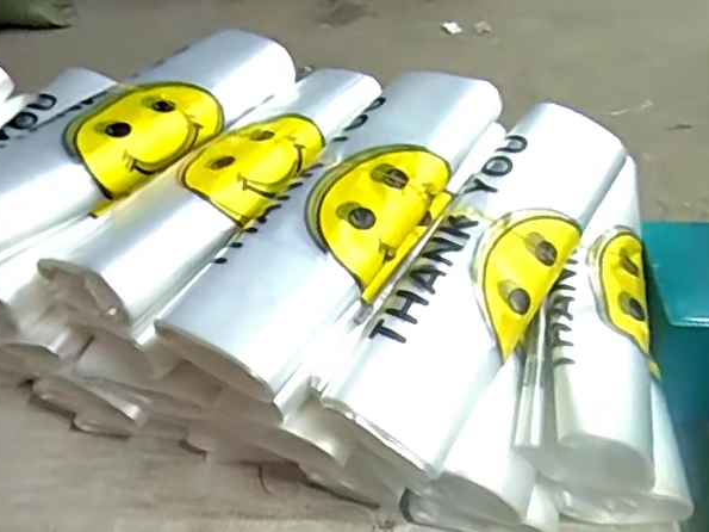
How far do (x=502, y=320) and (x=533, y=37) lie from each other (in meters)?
2.163

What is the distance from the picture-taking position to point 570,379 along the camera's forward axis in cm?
44.9

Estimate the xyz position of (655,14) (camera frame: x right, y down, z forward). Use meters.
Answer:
(1.027, -0.854, 2.433)

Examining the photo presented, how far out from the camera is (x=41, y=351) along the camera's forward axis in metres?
0.513

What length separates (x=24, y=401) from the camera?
0.571 m

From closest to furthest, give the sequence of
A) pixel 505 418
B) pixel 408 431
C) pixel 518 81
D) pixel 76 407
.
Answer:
pixel 408 431 → pixel 505 418 → pixel 76 407 → pixel 518 81

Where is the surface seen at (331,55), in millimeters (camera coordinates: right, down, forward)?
(-76, -715, 2465)

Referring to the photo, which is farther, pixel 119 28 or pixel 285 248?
pixel 119 28

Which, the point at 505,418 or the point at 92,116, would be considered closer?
the point at 505,418

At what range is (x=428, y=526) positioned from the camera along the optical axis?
1.576 ft

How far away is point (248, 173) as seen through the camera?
0.510 meters

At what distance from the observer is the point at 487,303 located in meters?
0.462

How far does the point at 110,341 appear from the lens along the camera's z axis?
0.503 meters

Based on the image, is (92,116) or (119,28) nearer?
(92,116)

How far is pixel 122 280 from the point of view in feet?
1.440

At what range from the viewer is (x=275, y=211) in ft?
1.536

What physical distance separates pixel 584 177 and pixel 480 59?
1.971 meters

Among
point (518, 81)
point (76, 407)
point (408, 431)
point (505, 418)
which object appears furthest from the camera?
point (518, 81)

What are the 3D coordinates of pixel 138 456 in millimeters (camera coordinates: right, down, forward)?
(-157, 138, 533)

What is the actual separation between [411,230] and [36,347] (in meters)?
0.274

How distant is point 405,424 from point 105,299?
0.197m

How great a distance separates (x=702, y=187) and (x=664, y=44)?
0.749 metres

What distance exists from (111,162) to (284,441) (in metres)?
0.231
